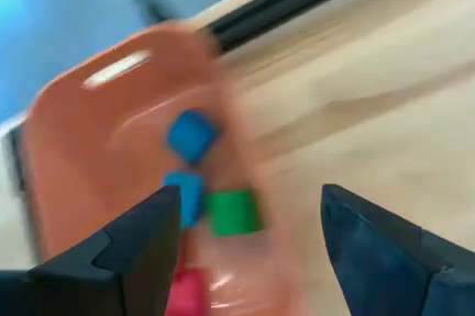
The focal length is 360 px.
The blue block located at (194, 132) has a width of 35 mm.
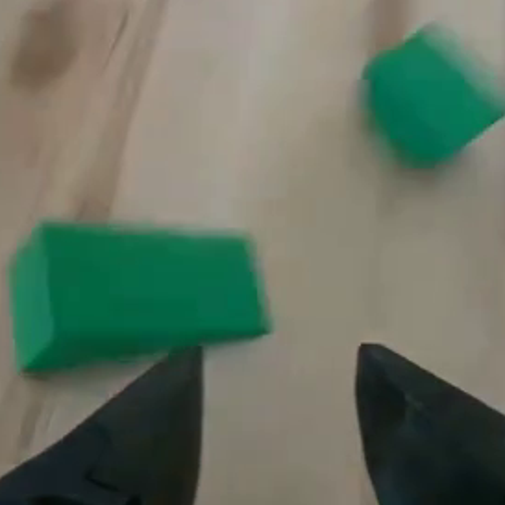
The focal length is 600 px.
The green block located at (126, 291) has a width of 33 mm.
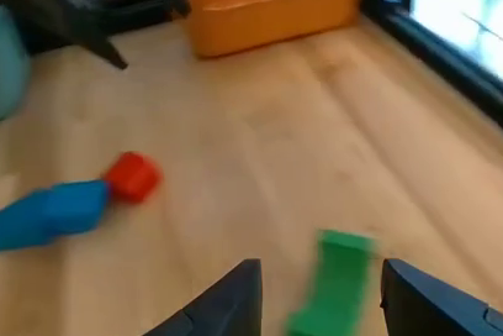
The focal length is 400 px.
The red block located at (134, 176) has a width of 32 mm.
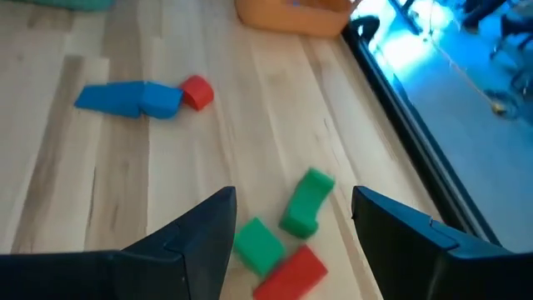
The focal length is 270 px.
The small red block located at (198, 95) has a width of 34 mm.
